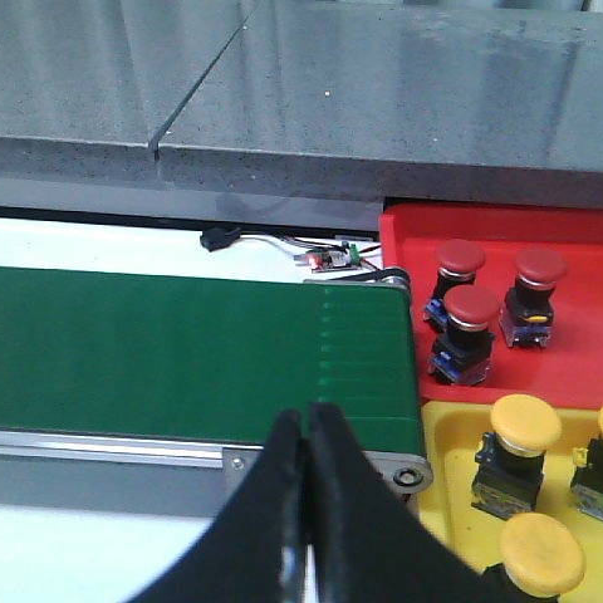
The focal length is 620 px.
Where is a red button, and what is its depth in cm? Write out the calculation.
Location: (460, 256)
Edges: (436, 256), (484, 256)
Span in the image = 484 - 436 = 48 px
True span ~ 3.5 cm
Depth = focal length * true span / span in the image = 620 * 3.5 / 48 = 45.2 cm
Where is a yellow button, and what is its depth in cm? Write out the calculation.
Location: (544, 555)
Edges: (504, 565), (577, 541)
Span in the image = sqrt((577 - 504)**2 + (565 - 541)**2) = 77 px
True span ~ 3.6 cm
Depth = focal length * true span / span in the image = 620 * 3.6 / 77 = 29.0 cm
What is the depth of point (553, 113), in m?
0.66
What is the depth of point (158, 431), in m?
0.34
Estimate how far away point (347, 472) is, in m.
0.09
